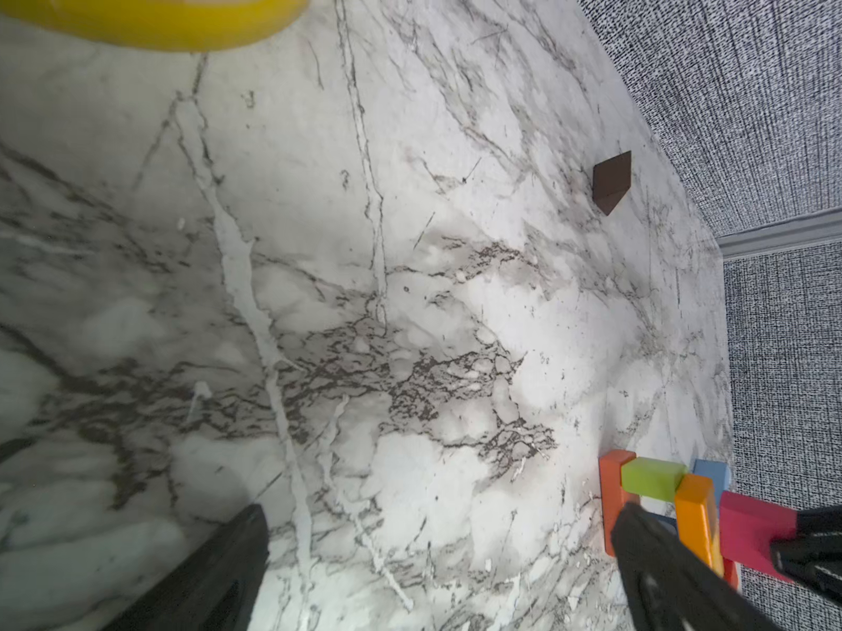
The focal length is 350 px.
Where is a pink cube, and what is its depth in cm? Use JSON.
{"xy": [755, 522], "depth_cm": 18.0}
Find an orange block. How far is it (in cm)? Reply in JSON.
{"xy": [615, 496], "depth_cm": 23.4}
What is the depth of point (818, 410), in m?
0.556
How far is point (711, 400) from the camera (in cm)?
48.7
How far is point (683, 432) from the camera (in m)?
0.383
